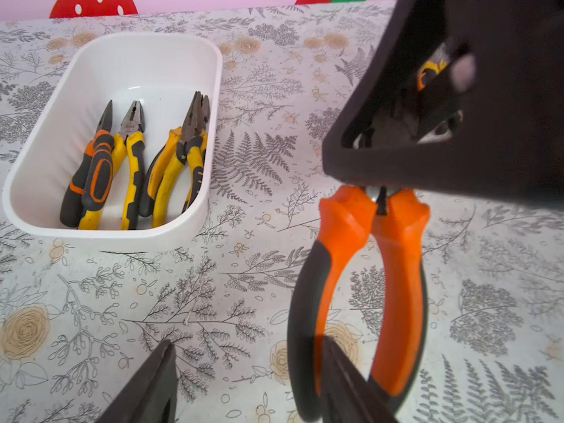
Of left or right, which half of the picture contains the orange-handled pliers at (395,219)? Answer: Right
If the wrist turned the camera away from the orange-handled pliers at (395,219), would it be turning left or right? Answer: Left
